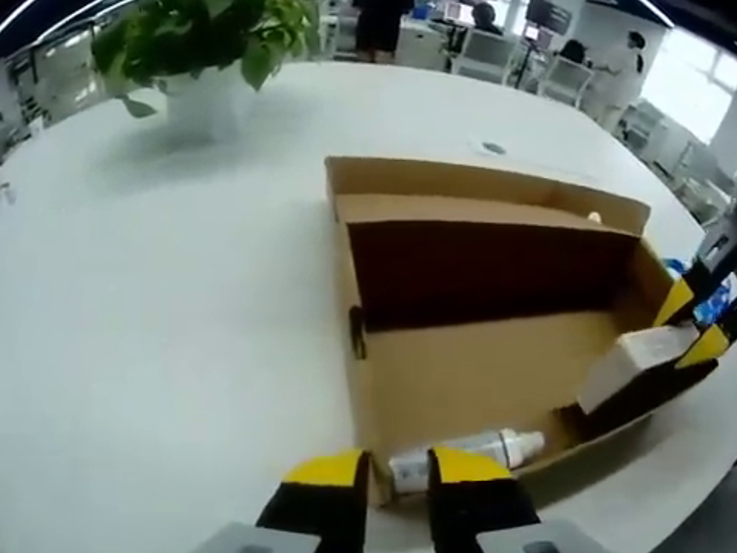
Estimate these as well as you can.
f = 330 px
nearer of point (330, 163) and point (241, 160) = point (330, 163)
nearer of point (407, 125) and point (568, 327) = point (568, 327)
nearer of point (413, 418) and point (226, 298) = point (413, 418)
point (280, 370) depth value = 0.22 m
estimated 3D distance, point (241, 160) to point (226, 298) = 0.24 m
